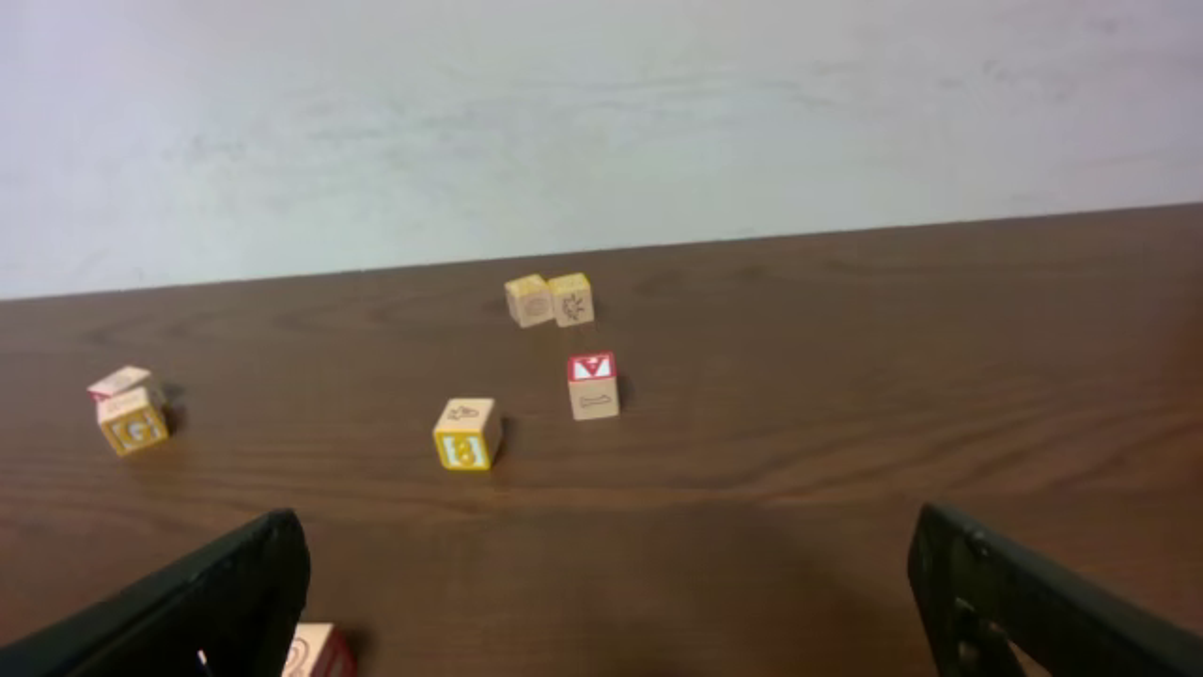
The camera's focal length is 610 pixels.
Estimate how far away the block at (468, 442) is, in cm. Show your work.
Real size: about 4.1 cm
Endpoints: (468, 399), (468, 469)
Size in pixels = 469 - 399 = 70 px
Distance = focal length * real size / size in pixels = 610 * 4.1 / 70 = 35.7 cm
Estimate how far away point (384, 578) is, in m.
0.301
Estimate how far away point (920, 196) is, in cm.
56.7
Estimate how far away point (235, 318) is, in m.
0.573
